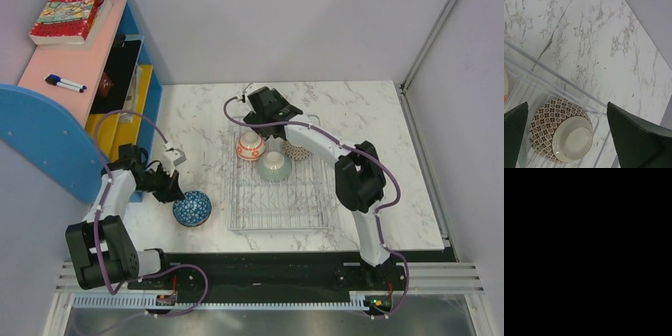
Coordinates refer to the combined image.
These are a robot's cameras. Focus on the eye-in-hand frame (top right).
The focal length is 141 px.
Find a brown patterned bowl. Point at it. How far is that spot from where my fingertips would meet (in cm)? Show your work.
Where the fingertips would meet: pixel (566, 106), depth ≈ 14.9 cm
Brown patterned bowl: pixel (551, 119), depth ≈ 21.2 cm
Forward = object depth − fingertip depth = 21.2 − 14.9 = 6.3 cm
Right of the fingertips ≈ -2.3 cm
Down from the fingertips ≈ 2.8 cm
Total distance = √(forward² + right² + down²) = √(6.3² + (-2.3)² + 2.8²) = 7.3 cm
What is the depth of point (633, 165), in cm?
9.0
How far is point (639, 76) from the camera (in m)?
0.412
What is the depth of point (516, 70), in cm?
23.2
